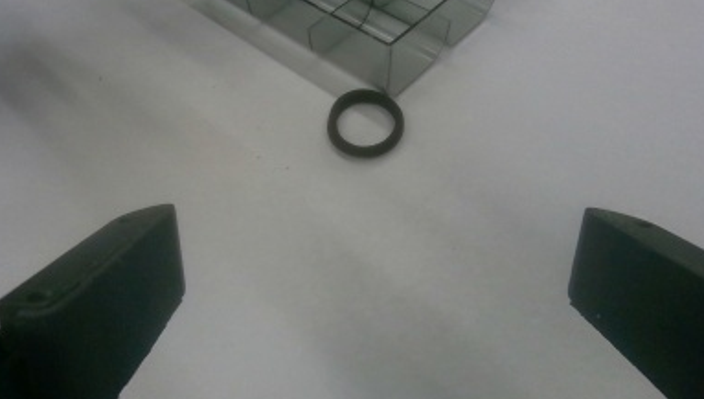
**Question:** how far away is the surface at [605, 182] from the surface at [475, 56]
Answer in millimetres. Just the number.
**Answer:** 112

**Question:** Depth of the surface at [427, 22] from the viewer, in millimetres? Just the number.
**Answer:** 248

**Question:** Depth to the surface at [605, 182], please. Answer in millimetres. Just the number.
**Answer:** 210

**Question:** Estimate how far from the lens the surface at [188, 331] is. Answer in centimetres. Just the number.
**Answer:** 17.3

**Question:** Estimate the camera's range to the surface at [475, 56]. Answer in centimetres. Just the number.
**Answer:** 26.2

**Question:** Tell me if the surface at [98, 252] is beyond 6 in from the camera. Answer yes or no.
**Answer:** no

